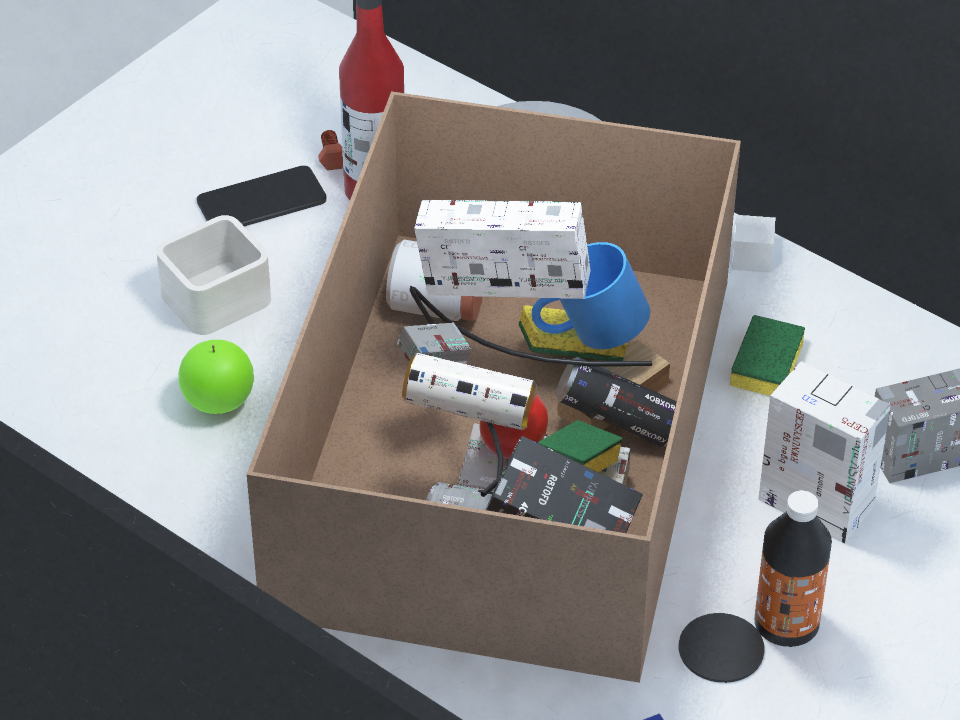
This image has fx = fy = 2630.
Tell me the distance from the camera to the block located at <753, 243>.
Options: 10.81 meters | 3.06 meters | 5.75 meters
3.06 meters
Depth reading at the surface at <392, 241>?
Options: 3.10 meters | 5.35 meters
3.10 meters
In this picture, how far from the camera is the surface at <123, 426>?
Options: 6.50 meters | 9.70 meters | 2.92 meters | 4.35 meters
2.92 meters
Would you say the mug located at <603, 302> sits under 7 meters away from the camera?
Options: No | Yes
Yes
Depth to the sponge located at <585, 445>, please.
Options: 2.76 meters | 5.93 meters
2.76 meters
